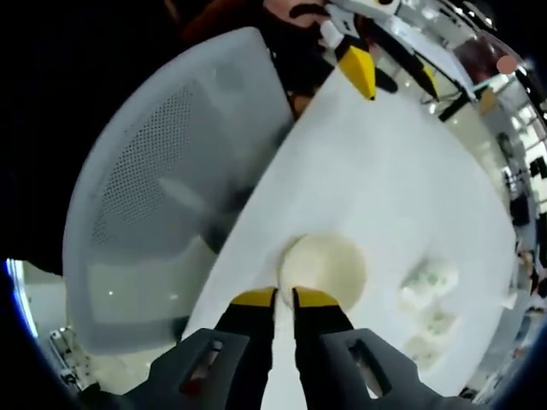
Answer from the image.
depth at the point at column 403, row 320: 0.210 m
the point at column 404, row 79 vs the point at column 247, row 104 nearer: the point at column 247, row 104
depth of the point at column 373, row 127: 0.281 m
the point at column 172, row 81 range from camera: 0.113 m
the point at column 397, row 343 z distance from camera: 0.200 m
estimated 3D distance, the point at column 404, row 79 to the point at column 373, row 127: 0.330 m
